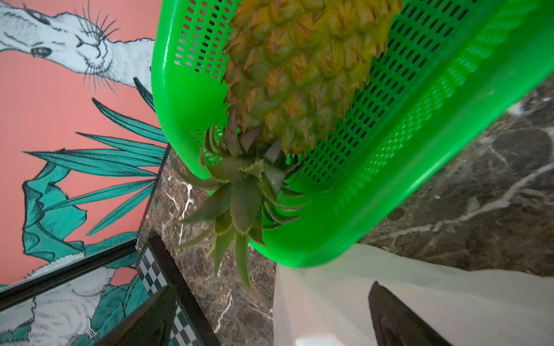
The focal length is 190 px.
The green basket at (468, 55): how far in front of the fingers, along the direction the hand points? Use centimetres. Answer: 9.4
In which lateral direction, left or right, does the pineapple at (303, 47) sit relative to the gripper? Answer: right
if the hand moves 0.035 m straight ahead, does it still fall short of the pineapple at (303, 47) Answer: yes
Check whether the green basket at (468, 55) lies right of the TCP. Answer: yes
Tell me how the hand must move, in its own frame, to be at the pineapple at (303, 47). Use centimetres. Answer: right 1.6, up 10.1, forward 7.1
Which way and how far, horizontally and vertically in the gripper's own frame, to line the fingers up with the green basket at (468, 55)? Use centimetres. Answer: right 13.3, up 9.9
